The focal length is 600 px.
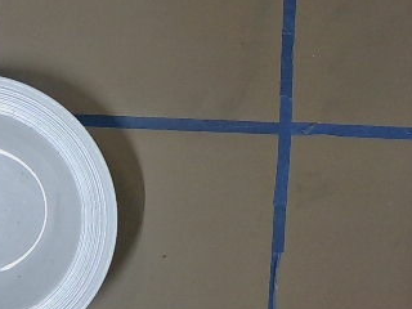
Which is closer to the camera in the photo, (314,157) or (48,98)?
(48,98)

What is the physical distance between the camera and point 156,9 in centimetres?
47.4

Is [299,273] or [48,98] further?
[299,273]

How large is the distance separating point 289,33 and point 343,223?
16.2cm

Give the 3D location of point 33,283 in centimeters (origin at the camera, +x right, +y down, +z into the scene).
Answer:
(-13.9, 10.4, 49.2)

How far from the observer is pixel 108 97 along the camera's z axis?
48.5cm

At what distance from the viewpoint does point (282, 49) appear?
477 millimetres

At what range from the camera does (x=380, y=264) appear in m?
0.501

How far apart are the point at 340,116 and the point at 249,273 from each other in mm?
150

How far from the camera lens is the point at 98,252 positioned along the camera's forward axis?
47.5cm

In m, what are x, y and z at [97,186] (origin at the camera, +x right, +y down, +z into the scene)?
(-0.083, 0.024, 0.464)

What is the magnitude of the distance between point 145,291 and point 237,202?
10.7 centimetres

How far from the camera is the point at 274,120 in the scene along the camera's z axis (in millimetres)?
486

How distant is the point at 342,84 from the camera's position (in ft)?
1.577

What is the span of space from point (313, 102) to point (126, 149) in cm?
15.7

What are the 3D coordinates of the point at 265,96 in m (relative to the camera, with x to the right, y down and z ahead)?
(0.049, -0.048, 0.483)

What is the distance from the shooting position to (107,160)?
0.492m

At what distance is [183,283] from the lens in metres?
0.506

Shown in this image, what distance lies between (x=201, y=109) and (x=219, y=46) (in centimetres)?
5.3

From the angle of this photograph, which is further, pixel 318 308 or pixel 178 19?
pixel 318 308

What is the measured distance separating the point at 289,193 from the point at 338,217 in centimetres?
4.5
